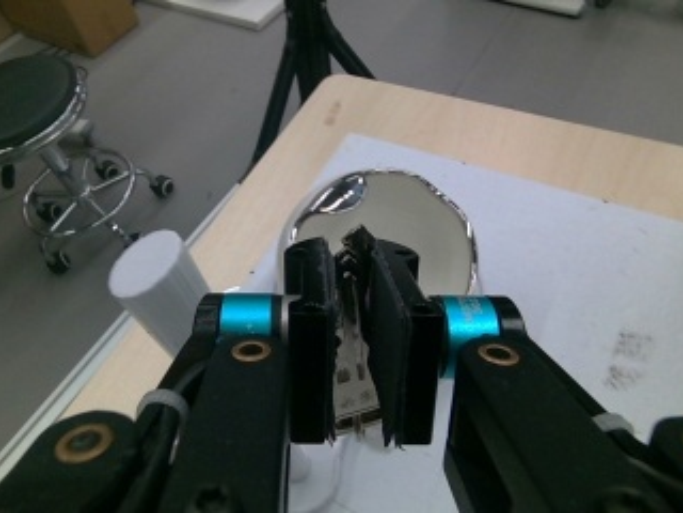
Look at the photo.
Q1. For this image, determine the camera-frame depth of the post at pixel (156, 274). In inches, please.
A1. 3.9 in

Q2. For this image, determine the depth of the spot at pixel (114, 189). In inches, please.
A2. 52.3 in

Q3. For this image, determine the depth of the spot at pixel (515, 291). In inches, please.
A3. 15.2 in

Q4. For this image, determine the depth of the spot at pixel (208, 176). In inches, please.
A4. 55.8 in

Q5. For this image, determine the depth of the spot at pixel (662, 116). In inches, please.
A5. 55.8 in

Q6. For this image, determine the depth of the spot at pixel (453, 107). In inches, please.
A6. 21.5 in

